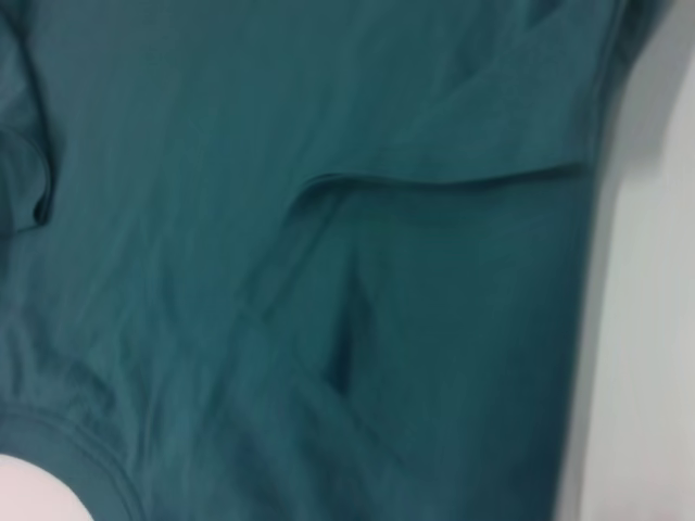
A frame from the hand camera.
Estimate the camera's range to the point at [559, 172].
23.6 centimetres from the camera.
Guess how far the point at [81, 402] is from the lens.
That's 34.4 centimetres.
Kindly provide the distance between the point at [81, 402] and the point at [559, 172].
Approximately 26.2 centimetres.
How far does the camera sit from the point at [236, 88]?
The point at [236, 88] sits about 35.2 centimetres away.
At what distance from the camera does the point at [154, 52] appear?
Roughly 40.4 centimetres from the viewpoint.
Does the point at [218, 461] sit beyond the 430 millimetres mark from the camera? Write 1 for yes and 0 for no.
0
